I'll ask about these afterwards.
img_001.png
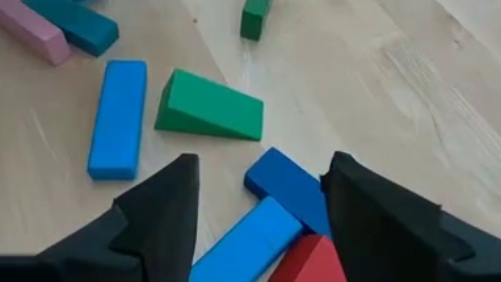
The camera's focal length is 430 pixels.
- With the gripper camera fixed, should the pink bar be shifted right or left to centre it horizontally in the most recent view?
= right
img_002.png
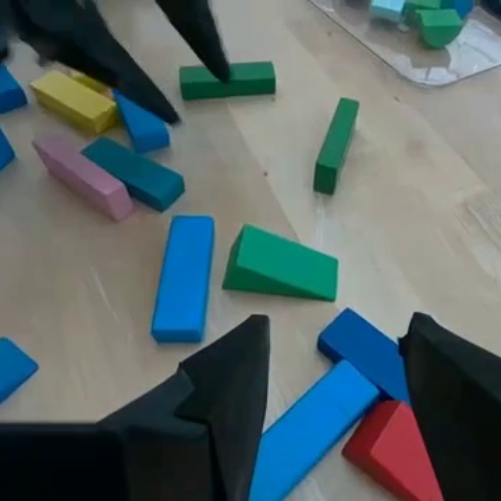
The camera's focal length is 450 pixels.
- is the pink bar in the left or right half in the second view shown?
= left
